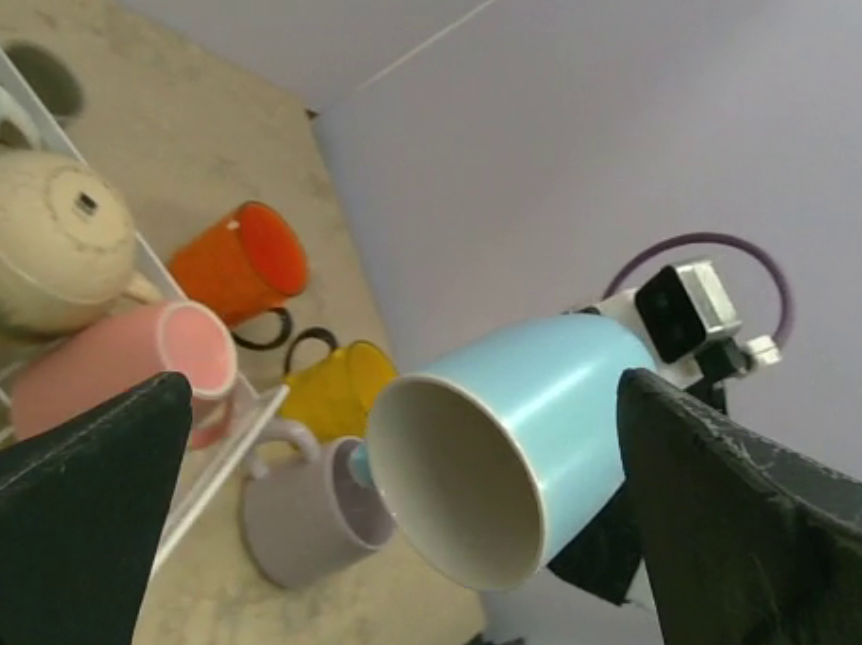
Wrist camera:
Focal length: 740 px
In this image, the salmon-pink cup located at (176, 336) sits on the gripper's left.
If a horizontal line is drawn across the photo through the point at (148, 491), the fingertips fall above it.
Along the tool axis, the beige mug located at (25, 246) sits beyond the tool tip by 16.4 cm.
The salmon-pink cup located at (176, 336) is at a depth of 38.2 cm.
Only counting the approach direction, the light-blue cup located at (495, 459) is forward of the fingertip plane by 6.2 cm.
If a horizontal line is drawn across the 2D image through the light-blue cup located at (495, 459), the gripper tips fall above it.
